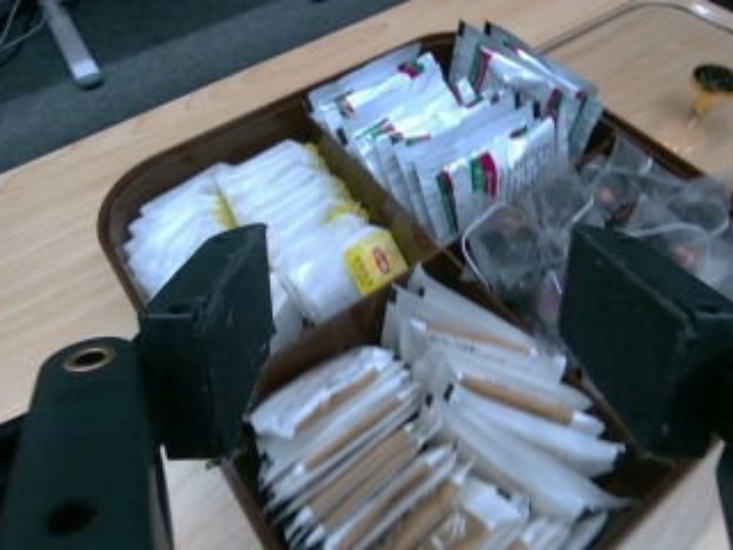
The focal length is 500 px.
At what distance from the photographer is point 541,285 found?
205mm

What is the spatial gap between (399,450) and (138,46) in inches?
69.43

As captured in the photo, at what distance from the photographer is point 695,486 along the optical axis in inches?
8.52

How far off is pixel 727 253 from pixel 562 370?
96mm

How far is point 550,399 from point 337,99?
20.1 centimetres

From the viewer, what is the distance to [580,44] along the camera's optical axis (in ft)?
1.316

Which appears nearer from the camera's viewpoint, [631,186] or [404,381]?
[404,381]

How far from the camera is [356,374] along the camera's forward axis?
0.202 m

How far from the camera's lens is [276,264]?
24.9cm

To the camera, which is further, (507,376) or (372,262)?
(372,262)

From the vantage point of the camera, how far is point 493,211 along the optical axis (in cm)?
21.7

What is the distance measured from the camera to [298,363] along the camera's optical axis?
21.4 centimetres

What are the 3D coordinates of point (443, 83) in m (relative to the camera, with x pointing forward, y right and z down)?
(0.294, 0.046, -0.114)

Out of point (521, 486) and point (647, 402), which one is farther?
point (521, 486)

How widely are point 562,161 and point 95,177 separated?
0.294m

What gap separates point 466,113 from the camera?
0.266 m

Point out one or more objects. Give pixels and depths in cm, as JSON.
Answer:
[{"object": "white-and-tan sachets", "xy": [436, 448], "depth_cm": 18.2}]

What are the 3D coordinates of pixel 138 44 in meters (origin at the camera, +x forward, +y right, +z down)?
(1.587, -0.719, -0.729)
